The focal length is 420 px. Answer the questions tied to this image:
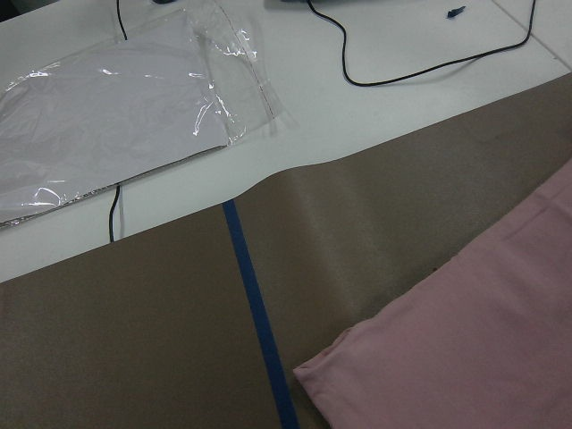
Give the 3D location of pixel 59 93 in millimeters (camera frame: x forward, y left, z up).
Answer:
(624, 342, 186)

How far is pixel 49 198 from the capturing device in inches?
20.39

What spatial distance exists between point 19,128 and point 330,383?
0.586 meters

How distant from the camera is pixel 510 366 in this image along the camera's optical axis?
0.238 metres

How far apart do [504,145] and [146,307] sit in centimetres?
29.6

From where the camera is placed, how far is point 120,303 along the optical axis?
30.9 cm

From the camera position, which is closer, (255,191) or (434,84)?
(255,191)

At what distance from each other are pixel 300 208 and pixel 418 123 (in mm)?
235

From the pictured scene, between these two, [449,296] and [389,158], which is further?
[389,158]

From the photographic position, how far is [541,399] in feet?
0.746

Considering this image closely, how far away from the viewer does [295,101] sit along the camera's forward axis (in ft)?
1.759

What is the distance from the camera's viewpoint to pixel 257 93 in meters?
0.557

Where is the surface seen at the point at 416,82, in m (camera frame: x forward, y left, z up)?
(0.515, -0.162, 0.167)

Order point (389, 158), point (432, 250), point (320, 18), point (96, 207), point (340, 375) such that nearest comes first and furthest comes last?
point (340, 375)
point (432, 250)
point (389, 158)
point (96, 207)
point (320, 18)

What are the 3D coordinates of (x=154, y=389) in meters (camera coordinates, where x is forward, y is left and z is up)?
(0.270, 0.086, -0.112)

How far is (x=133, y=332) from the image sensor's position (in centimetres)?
29.4

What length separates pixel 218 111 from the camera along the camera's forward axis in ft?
1.804

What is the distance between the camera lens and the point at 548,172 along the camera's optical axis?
29.9 cm

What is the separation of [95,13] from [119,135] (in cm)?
33.7

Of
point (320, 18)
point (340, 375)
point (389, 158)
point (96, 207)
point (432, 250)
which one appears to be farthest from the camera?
point (320, 18)

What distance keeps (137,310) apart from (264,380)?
0.109 m

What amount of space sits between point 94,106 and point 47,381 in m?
0.422
